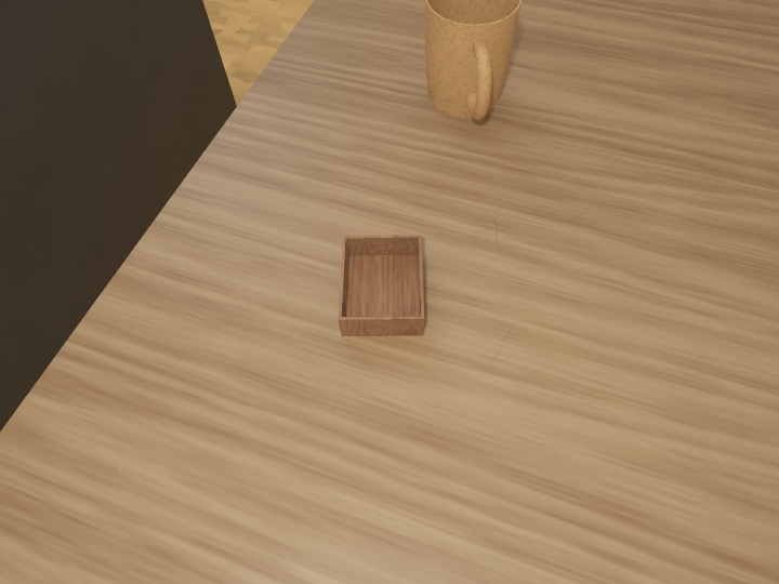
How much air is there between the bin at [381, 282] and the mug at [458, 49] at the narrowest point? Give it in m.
Approximately 0.112 m
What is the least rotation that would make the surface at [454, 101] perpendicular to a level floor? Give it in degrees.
Approximately 5 deg
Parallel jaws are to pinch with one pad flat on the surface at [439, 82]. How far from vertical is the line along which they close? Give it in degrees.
Approximately 86 deg
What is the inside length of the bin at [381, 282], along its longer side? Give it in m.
Approximately 0.061 m
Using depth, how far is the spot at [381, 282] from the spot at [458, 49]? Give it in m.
Approximately 0.183 m
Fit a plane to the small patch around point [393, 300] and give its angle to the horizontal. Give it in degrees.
Approximately 0 deg
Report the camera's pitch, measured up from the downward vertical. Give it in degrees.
Approximately 32 deg
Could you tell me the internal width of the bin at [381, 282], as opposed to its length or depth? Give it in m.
Approximately 0.049 m
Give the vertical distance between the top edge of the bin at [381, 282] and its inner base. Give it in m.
Approximately 0.020 m
